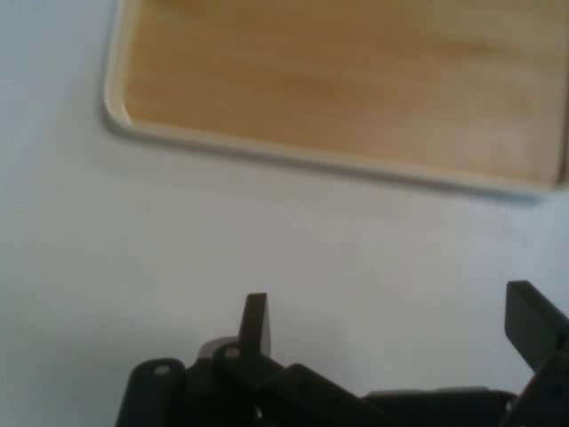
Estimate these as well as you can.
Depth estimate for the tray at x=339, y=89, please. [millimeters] 330 millimeters
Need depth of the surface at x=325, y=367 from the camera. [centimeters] 31.8 centimeters
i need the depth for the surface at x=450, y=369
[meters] 0.319 meters
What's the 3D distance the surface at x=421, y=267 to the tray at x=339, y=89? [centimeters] 11.9 centimeters
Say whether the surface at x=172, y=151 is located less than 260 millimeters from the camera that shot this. no
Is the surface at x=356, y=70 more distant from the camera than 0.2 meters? yes
